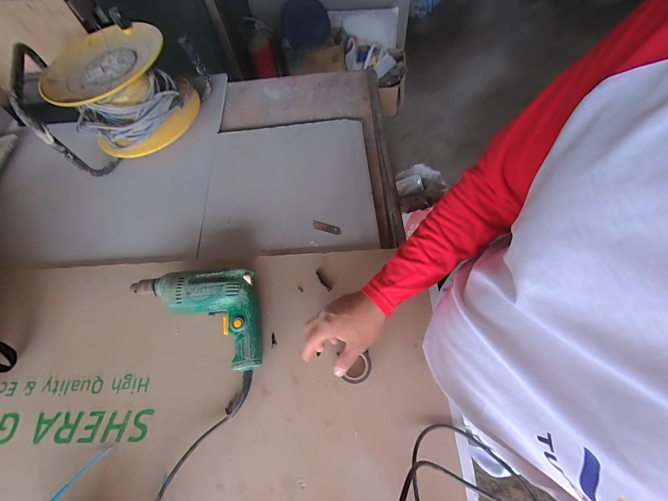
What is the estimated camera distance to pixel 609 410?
17.6cm

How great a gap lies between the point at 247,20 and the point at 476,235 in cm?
194.3

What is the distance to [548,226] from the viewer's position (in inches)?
8.36

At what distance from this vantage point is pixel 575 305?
0.636 ft

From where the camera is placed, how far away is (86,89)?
604 millimetres

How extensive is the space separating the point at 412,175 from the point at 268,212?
791 mm

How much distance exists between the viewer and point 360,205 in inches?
23.89

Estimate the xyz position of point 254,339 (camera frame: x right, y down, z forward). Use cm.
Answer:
(-12.6, 14.3, 46.3)

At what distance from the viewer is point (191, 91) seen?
2.431 ft

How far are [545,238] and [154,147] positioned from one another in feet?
2.599

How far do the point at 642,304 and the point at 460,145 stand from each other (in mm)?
1881

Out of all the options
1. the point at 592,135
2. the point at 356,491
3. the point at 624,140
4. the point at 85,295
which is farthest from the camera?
the point at 85,295

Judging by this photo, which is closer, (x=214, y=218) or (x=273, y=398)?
(x=273, y=398)

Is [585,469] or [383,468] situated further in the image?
[383,468]

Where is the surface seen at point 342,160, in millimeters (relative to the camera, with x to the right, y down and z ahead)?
(19, -207, 668)

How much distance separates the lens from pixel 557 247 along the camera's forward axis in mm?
203

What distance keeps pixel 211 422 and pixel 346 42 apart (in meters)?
2.184

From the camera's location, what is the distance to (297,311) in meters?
0.514

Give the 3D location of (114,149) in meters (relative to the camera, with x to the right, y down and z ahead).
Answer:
(-0.516, -0.239, 0.684)

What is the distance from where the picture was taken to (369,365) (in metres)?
0.447

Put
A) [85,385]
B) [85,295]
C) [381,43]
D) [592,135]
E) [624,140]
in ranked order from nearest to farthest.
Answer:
1. [624,140]
2. [592,135]
3. [85,385]
4. [85,295]
5. [381,43]

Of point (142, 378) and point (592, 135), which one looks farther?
point (142, 378)

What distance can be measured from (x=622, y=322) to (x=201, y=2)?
73.39 inches
